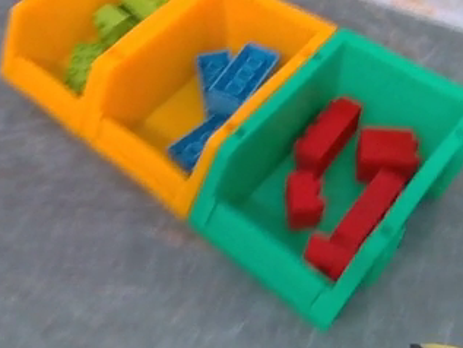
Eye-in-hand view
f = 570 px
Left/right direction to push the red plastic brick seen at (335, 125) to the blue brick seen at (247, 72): left.
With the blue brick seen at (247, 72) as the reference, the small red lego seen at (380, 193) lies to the right in the picture.
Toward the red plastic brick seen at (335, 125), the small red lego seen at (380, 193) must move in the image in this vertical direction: up.
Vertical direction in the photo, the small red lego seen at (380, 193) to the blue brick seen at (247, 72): up.
